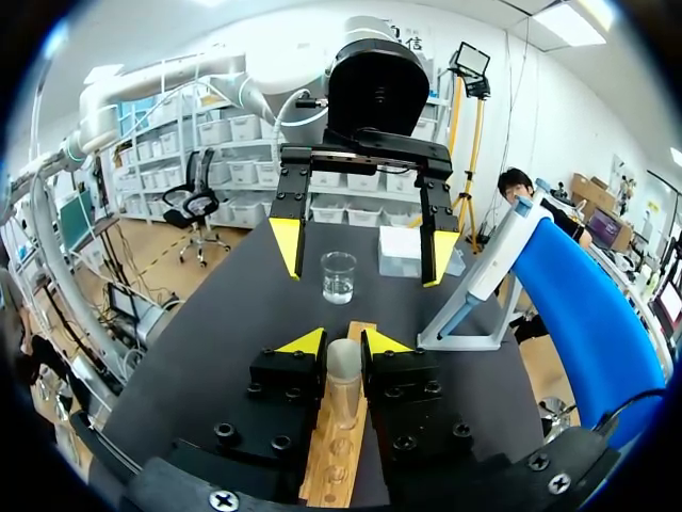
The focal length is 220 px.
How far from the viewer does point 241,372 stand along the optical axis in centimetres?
28.1

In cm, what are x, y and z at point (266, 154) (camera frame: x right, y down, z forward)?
(-78.8, -95.1, 201.9)

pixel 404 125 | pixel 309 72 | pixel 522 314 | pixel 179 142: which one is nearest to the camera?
pixel 404 125

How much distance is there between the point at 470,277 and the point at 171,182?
2.956m

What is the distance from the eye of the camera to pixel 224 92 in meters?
0.406

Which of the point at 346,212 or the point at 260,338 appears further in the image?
the point at 346,212

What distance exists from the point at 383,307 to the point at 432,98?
1628 millimetres

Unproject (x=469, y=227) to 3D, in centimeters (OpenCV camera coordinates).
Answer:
(136.9, -23.6, 221.5)

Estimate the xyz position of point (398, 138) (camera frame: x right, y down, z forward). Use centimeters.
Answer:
(4.0, -8.4, 15.3)

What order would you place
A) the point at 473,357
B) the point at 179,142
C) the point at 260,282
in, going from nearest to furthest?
the point at 473,357 → the point at 260,282 → the point at 179,142

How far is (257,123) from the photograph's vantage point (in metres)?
1.625

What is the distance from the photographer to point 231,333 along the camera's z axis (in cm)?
34.2

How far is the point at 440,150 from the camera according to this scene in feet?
0.505

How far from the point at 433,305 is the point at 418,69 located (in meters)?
0.419

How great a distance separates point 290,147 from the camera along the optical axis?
152mm

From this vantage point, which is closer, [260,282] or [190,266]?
[260,282]

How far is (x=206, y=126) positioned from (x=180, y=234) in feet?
4.290

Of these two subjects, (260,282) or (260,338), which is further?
(260,282)

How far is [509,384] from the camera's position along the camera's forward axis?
0.814ft

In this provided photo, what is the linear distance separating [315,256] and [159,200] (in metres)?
2.995

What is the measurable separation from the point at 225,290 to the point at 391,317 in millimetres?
351

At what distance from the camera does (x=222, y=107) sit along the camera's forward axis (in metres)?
1.833

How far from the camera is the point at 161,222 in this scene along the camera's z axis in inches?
95.66
